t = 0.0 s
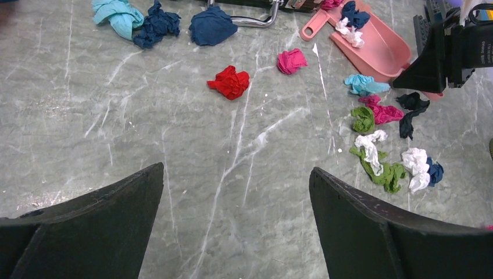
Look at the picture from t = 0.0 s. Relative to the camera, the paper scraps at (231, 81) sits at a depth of 271 millimeters.
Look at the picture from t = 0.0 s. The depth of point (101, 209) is 86 millimeters.
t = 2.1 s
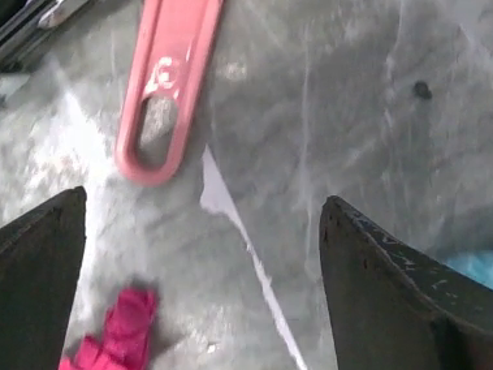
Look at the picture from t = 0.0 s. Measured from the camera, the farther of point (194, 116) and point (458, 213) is point (458, 213).
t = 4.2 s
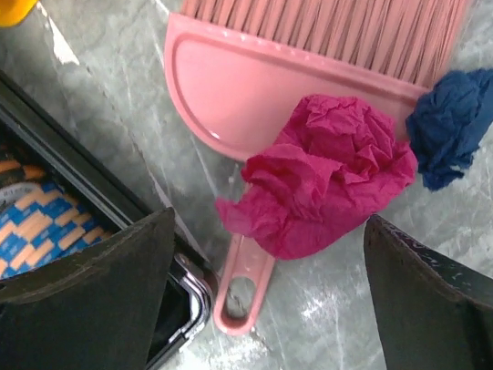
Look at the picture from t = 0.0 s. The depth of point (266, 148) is 295 millimeters.
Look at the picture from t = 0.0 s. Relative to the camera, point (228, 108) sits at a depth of 290 millimeters.
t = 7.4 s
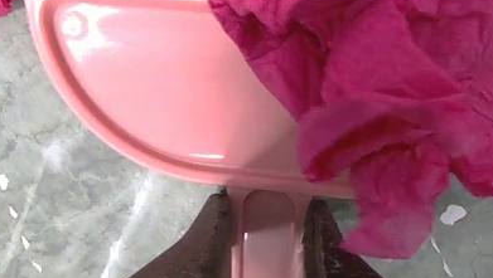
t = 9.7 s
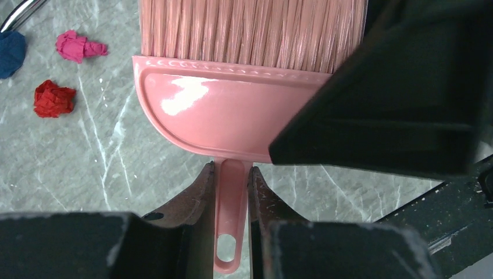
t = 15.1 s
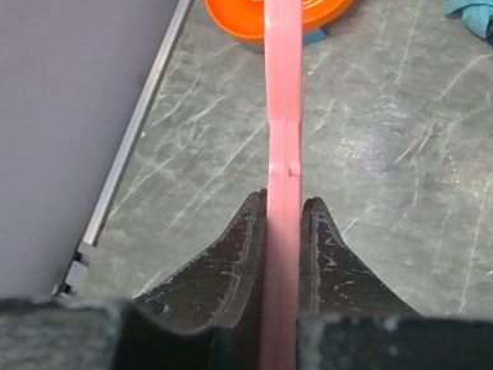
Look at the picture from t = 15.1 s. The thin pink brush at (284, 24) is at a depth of 134 millimeters.
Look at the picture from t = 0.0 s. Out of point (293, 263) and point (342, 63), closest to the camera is point (293, 263).
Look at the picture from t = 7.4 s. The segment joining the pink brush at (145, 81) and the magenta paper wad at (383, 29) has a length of 66 millimeters.
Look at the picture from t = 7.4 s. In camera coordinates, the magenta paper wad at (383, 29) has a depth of 90 millimeters.
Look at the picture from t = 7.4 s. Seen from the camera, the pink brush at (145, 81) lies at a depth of 136 millimeters.
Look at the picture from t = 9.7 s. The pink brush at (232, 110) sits 137 millimeters from the camera.
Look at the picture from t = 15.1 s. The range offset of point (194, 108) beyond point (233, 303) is 389 millimeters.
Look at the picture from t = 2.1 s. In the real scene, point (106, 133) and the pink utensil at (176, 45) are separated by 37 millimeters, point to point.
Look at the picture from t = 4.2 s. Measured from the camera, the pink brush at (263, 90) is 173 millimeters away.
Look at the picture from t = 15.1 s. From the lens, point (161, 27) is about 504 millimeters away.
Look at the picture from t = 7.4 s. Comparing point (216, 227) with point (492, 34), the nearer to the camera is point (492, 34).
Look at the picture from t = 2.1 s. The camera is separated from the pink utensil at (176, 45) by 166 millimeters.
